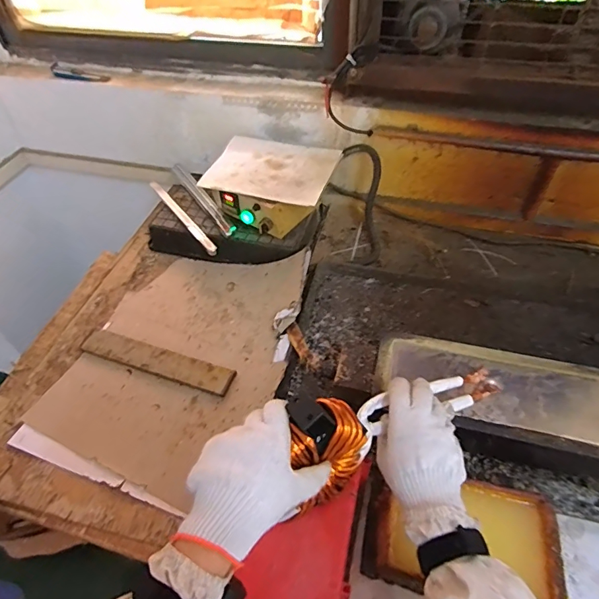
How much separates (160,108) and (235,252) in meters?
0.46

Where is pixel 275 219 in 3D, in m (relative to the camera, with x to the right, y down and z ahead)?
(-0.049, -0.161, 0.872)

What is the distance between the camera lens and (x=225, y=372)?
763 millimetres

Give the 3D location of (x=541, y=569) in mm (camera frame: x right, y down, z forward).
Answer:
(273, 305, 481)

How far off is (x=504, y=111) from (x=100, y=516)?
0.98m

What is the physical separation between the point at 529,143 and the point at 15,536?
170.5 centimetres

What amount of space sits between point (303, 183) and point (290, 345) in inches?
13.45

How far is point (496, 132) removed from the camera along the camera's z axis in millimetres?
855

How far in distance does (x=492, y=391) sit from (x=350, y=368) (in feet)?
0.67

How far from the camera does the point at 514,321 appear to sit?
804mm

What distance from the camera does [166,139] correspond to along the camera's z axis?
44.44 inches

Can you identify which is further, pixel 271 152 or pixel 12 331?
pixel 12 331

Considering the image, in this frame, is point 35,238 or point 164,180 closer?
point 164,180

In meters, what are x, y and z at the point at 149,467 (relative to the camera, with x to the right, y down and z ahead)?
(-0.235, 0.265, 0.670)

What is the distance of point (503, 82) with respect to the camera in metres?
0.78

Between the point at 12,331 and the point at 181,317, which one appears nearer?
the point at 181,317

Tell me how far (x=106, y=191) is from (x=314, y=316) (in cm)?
119.8

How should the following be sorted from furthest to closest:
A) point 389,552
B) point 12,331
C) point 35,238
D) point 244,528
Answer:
point 12,331
point 35,238
point 389,552
point 244,528

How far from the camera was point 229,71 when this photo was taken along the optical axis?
1.01 m

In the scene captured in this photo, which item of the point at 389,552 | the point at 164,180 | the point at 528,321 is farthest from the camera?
the point at 164,180

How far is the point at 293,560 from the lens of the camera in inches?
17.52

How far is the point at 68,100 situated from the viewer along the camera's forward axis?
1.13 metres

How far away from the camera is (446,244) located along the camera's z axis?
97.5cm
